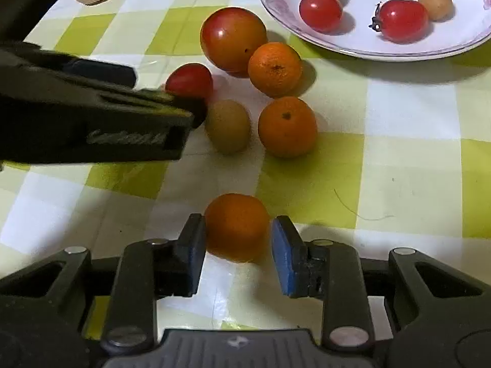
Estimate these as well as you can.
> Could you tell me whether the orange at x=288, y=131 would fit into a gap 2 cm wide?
No.
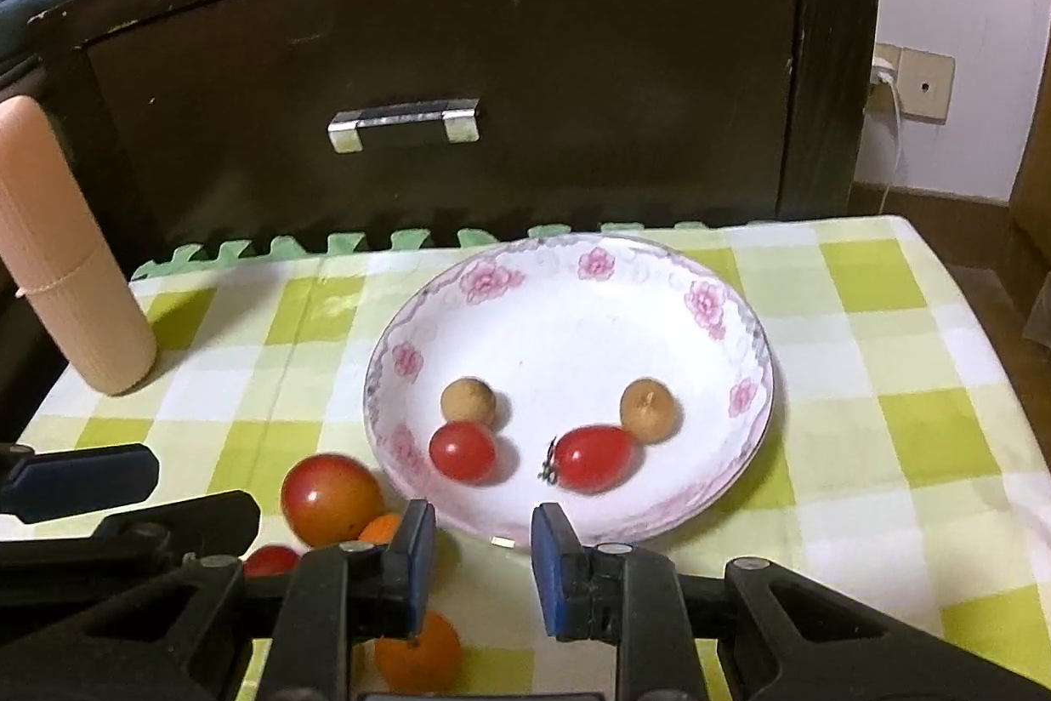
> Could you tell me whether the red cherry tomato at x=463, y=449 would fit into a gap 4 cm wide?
Yes.
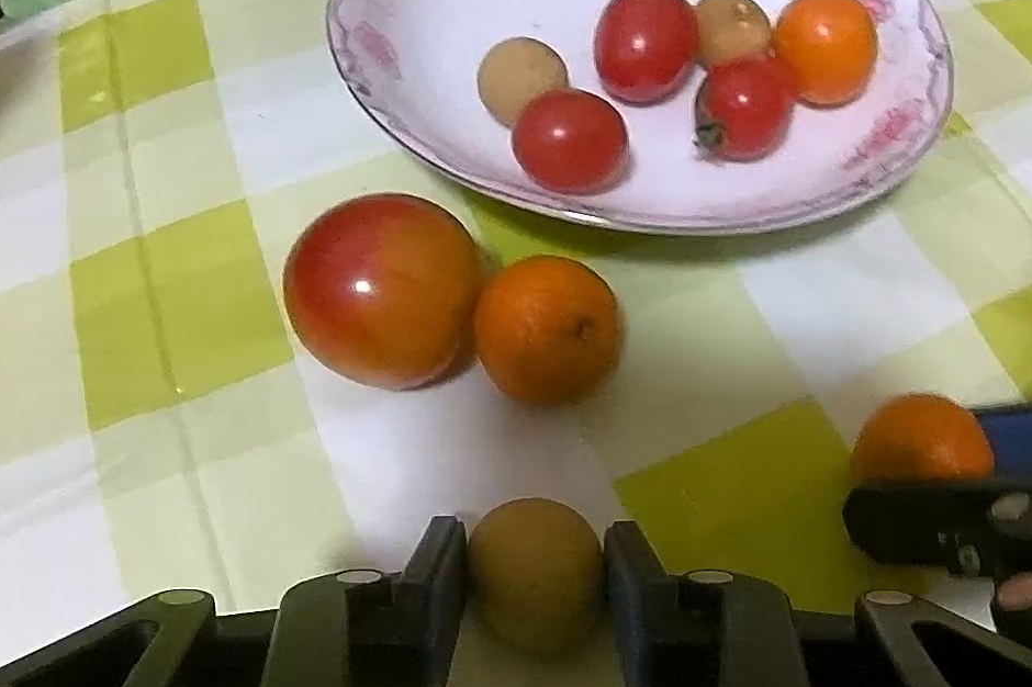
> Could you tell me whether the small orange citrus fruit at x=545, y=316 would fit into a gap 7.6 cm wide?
Yes.
